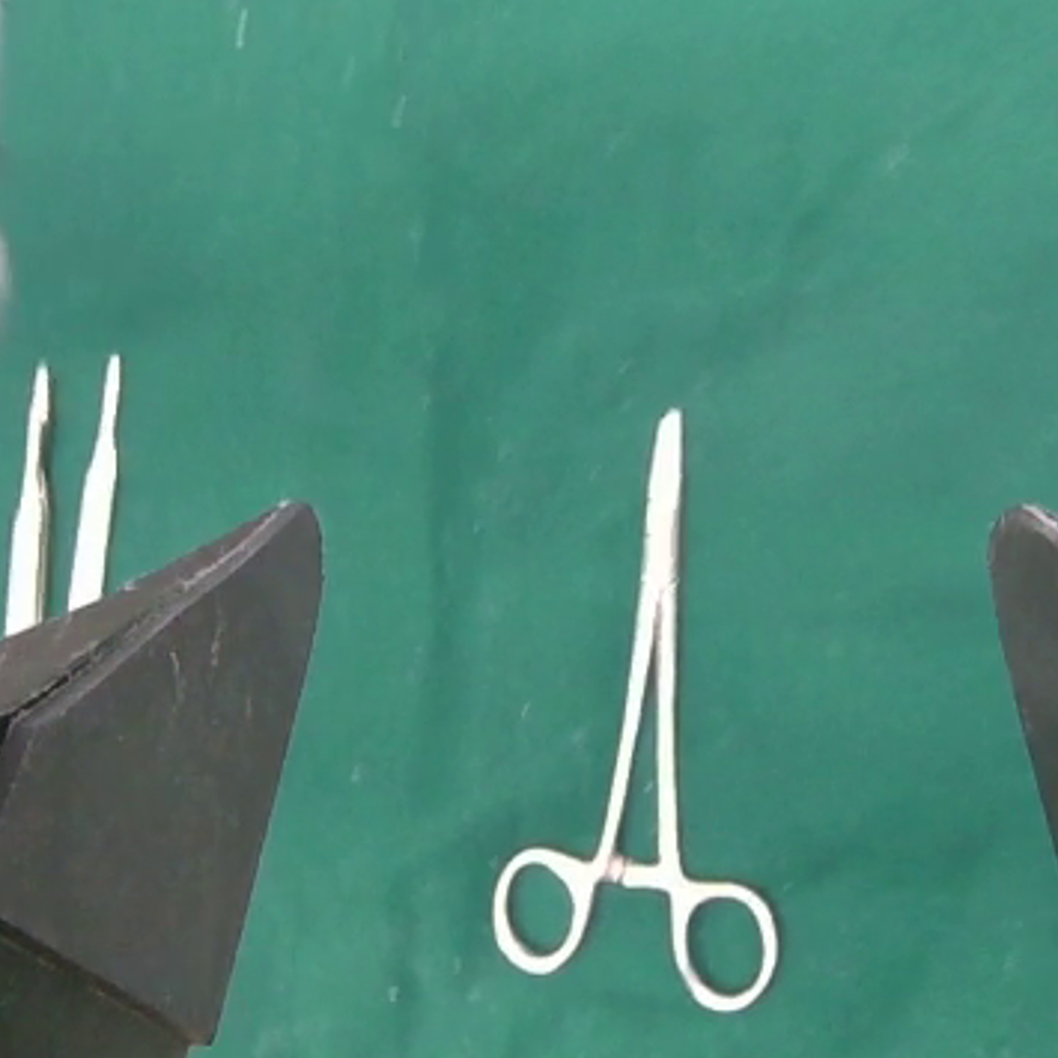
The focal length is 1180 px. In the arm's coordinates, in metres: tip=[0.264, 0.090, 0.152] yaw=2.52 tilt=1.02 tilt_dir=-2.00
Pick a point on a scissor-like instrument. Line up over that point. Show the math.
Scissor-like instrument: pixel (585, 871)
Spot straight below the gripper: (832, 534)
Gap right in the image ~ -0.062 m
Gap up in the image ~ -0.083 m
Image right, in the arm's axes = (cos(yaw), sin(yaw)) = (cos(2.52), sin(2.52)) = (-0.813, 0.582)
Image up, in the arm's axes = (-sin(yaw), cos(yaw)) = (-0.582, -0.813)
Move = gap right * image right + gap up * image up = -0.062 * (-0.813, 0.582) + (-0.083) * (-0.582, -0.813) = (0.099, 0.031) m
Goal = tip + move = (0.264, 0.090) + (0.099, 0.031) = (0.363, 0.121) m
Distance to move = sqrt(0.099**2 + 0.031**2) = 0.104 m
Lined up to begin with (within 0.02 m)? 0.104 >= 0.02, so no
